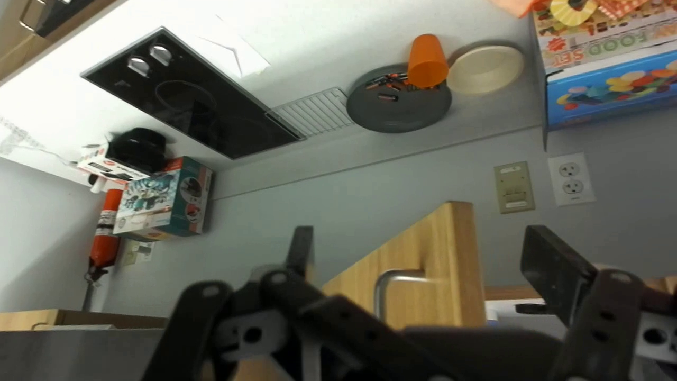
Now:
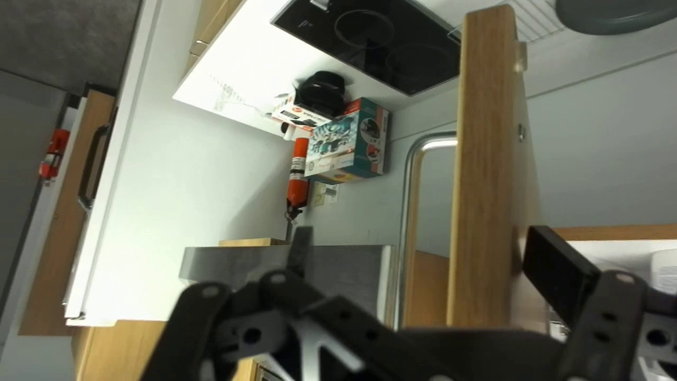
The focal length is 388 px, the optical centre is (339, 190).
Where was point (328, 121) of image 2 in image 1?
[145, 177]
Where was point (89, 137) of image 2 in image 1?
out of view
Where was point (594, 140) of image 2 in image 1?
[376, 213]
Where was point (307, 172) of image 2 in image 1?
[116, 229]
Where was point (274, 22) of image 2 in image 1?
[85, 76]
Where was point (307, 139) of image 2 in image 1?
[120, 192]
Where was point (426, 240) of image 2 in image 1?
hidden
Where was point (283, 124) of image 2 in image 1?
[92, 175]
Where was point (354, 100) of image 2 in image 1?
[176, 158]
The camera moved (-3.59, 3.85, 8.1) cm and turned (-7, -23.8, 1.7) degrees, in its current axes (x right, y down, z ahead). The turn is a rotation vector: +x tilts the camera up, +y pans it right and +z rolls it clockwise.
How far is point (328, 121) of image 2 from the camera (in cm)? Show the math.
Same point in image 1: (145, 177)
Lens distortion: small
Without the rotation = (145, 177) rotated by (7, 23.8, -1.7) degrees = (319, 135)
Parallax in y = 135 - 121 = 14 px
Pixels from centre = 135 - 190 = -55 px
Depth = (focal length * move down - pixels from centre * move ahead) / parallax = (388 * 3.85 - (-55) * 8.1) / 14 = (1493.8 - (-445.5)) / 14 = 1939.3 / 14 = 138.5 cm
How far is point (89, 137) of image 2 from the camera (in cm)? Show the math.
Same point in image 1: out of view, so can't triangulate
Depth by eye: about 346.2 cm
